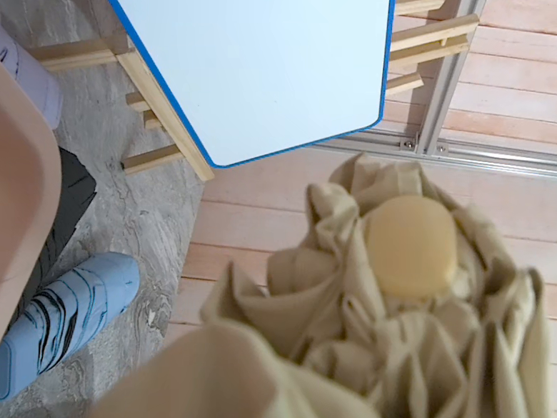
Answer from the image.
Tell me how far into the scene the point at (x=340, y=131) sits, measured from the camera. Approx. 55 centimetres.
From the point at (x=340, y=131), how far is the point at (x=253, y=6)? Approx. 22 centimetres.
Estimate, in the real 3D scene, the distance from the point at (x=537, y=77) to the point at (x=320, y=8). Approx. 43 centimetres.
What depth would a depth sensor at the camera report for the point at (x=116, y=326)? Approx. 60 centimetres.
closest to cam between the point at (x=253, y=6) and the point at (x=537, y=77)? The point at (x=253, y=6).
